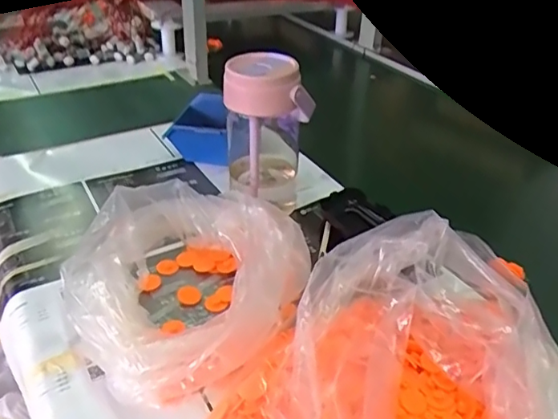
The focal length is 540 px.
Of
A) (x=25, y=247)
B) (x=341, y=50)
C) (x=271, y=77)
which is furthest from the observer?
(x=341, y=50)

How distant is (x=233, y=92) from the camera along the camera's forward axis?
0.55 meters

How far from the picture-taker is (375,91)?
122.4cm

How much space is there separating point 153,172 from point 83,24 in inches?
20.15

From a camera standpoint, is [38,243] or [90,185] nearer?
[38,243]

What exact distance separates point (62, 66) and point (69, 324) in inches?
25.93

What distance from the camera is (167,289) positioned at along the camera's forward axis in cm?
53.8

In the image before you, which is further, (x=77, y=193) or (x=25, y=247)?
(x=77, y=193)

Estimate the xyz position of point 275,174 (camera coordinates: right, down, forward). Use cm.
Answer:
(-0.4, -4.3, 66.2)

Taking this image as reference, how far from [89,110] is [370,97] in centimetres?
62.6

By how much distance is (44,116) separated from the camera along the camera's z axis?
33.69 inches

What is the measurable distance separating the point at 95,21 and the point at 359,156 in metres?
0.66

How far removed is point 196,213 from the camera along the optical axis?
0.56 m

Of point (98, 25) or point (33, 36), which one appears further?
point (98, 25)

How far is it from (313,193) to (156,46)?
0.54 meters

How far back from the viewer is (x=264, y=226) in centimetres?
48.2

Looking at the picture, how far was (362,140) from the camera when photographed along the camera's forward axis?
1.29 metres

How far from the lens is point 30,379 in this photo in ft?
1.49

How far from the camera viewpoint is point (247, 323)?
0.42 meters

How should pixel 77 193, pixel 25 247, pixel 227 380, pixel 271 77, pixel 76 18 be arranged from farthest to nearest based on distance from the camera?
pixel 76 18 > pixel 77 193 > pixel 25 247 > pixel 271 77 > pixel 227 380

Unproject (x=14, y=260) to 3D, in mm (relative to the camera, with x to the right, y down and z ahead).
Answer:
(-284, 55, 581)

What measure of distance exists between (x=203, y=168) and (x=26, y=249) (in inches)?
9.58

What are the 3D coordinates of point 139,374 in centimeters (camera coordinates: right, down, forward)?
(-10.5, 12.4, 40.8)
